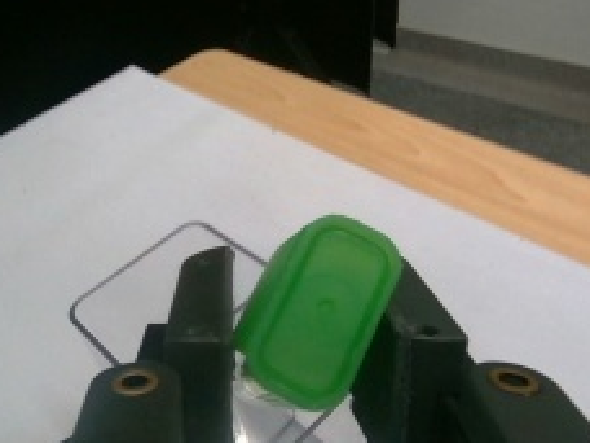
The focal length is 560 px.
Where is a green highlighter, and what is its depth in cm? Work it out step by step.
Position in the image: (319, 301)
Edge pixels: (277, 394), (355, 221)
Apparent size = sqrt((355 - 277)^2 + (394 - 221)^2) = 190 px
Physical size ≈ 2.7 cm
Distance from the camera = focal length * physical size / apparent size = 560 * 2.7 / 190 = 8.0 cm
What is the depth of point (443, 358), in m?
0.076
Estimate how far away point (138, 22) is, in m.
1.008
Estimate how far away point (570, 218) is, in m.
0.355
